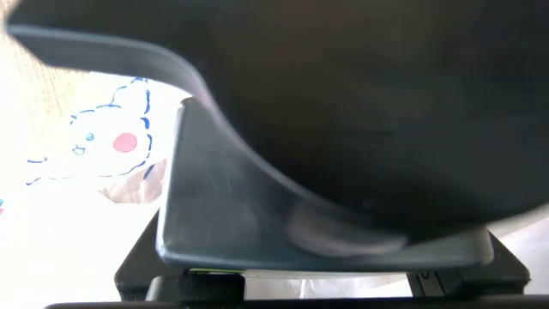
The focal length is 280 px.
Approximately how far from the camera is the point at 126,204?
19.3 centimetres

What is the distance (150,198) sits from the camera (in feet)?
0.63
